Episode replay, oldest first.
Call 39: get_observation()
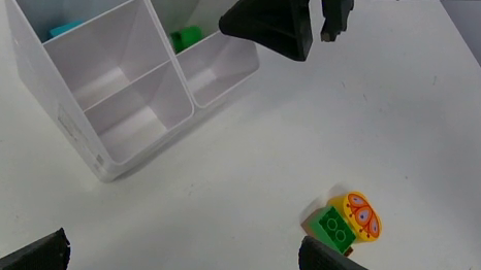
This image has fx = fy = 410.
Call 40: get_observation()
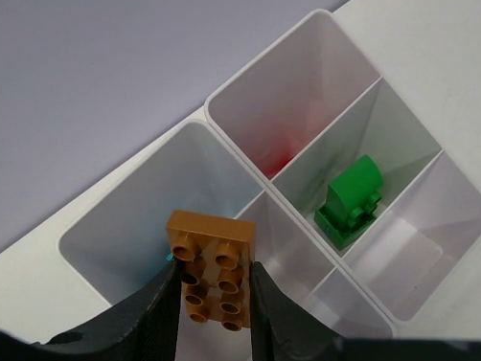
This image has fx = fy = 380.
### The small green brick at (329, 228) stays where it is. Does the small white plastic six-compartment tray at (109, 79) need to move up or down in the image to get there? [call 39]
down

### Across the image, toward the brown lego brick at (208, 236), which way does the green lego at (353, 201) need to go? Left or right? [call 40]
left

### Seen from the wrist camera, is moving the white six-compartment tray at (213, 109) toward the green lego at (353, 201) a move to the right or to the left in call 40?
right

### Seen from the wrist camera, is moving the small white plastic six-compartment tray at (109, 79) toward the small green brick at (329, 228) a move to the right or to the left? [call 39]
right

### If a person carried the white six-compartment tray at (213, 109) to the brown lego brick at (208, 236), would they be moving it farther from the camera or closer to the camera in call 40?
closer

